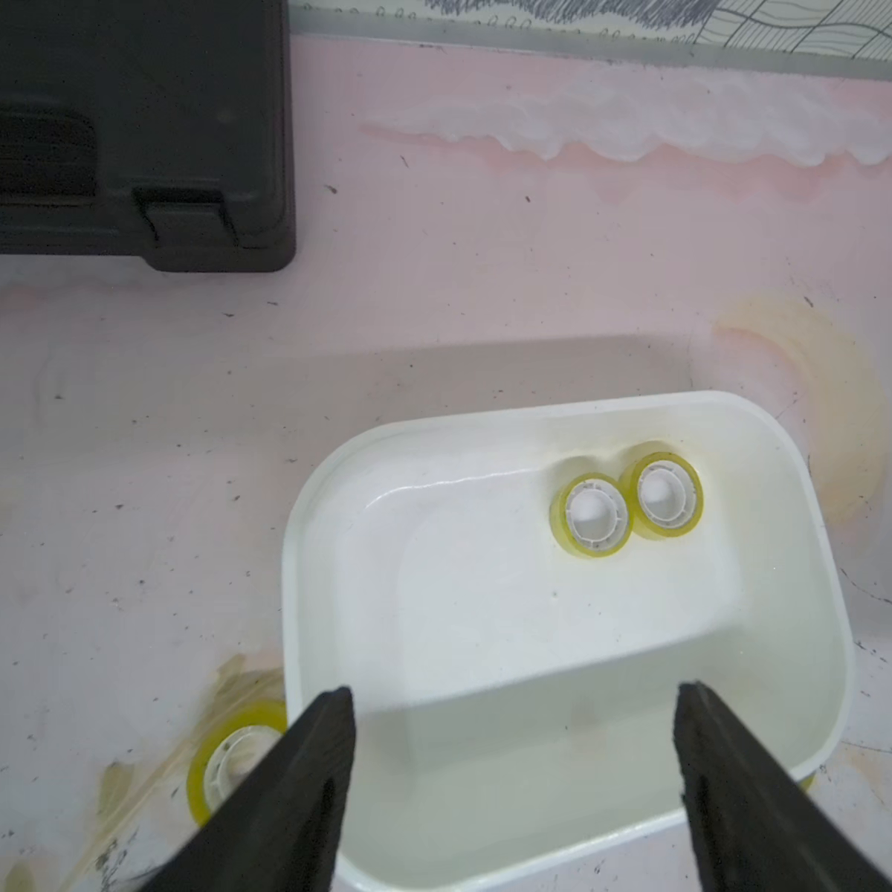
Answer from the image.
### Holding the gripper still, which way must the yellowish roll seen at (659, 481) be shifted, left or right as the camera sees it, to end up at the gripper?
Left

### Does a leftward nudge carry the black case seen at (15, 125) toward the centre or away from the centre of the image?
Away from the centre

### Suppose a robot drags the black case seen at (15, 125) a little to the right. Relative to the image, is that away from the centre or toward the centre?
Toward the centre

